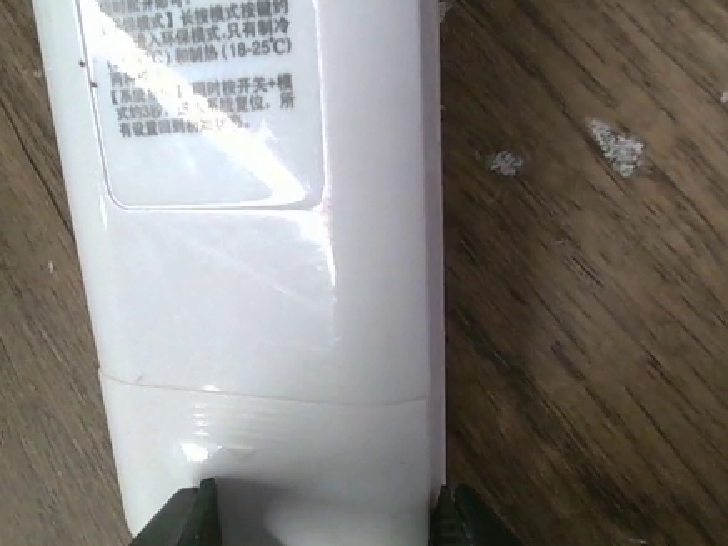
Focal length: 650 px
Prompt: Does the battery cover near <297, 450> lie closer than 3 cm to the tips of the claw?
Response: yes

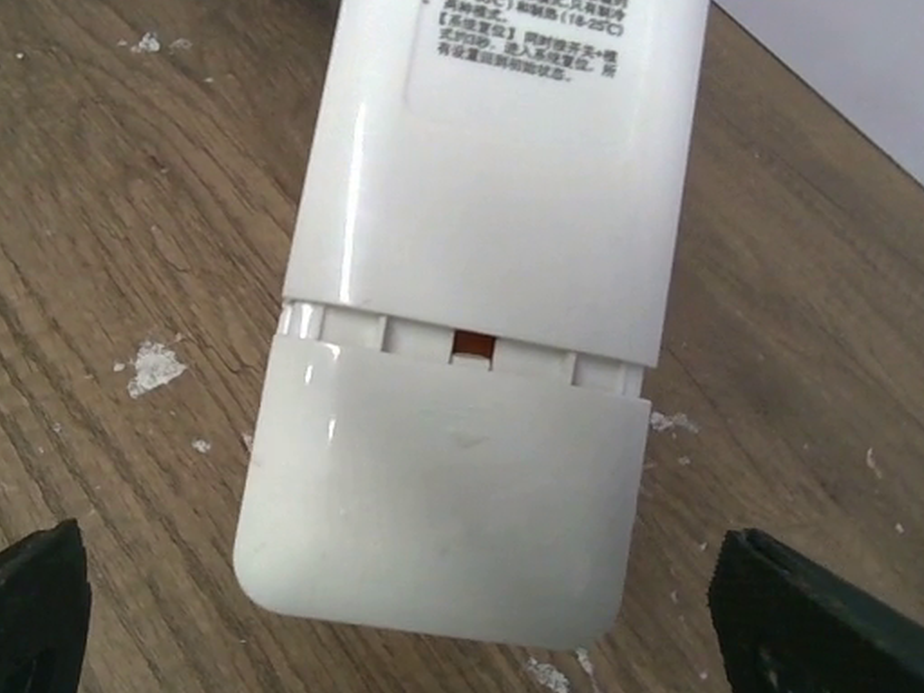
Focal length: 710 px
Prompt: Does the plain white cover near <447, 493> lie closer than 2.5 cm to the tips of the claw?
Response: yes

